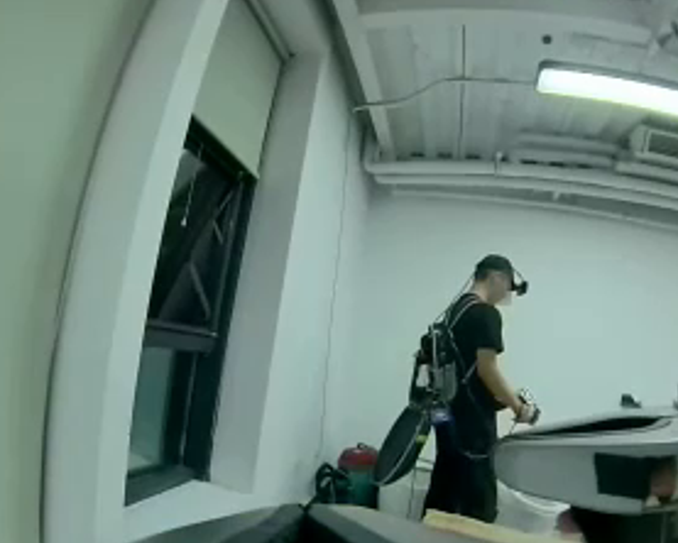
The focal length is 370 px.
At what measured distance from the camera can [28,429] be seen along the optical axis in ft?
2.095

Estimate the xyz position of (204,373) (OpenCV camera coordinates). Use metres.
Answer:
(-0.601, 0.444, 1.532)

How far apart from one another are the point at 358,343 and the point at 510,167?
1761mm

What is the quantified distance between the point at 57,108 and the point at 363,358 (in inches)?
100.57

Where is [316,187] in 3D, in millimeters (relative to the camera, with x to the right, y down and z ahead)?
(-110, -434, 1896)

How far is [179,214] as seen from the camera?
1520 millimetres

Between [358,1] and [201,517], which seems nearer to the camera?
[201,517]

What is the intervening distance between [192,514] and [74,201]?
112.2 centimetres

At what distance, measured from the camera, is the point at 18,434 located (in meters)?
0.612

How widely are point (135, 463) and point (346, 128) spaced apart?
7.288 feet

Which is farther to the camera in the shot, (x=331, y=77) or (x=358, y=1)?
(x=331, y=77)

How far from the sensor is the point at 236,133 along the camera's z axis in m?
1.525

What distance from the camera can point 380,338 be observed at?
2.889 metres

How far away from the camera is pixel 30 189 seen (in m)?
0.674

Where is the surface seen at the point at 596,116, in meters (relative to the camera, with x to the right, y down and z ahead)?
(1.778, -1.132, 2.284)

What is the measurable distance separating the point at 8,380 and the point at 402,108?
9.015 ft

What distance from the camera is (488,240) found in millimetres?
2958

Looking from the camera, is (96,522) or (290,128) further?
(290,128)

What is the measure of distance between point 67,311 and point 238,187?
1066 millimetres

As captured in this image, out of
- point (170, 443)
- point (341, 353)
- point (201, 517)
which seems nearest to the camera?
point (201, 517)

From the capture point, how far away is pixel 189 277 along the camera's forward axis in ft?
5.302

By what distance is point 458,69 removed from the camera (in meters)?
2.200

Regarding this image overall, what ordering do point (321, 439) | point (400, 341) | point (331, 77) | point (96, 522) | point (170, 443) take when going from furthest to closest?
point (400, 341) > point (321, 439) > point (331, 77) > point (170, 443) > point (96, 522)
